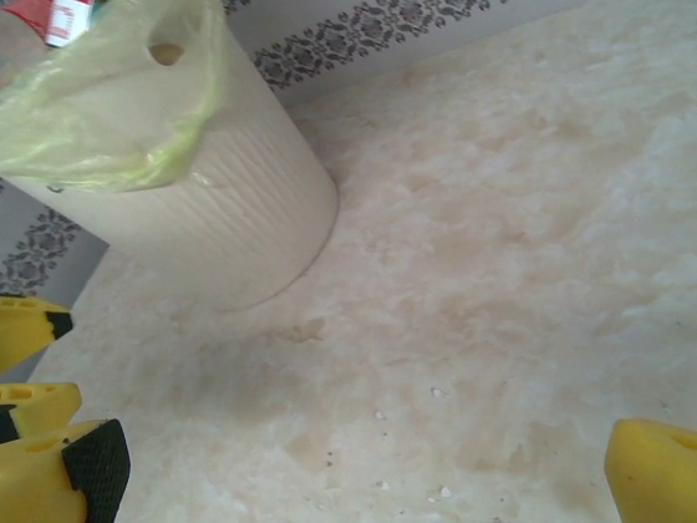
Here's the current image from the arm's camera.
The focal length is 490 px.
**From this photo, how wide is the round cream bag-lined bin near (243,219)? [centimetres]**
That'd be about 30.1 cm.

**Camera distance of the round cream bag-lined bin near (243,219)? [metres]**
0.470 m or so.

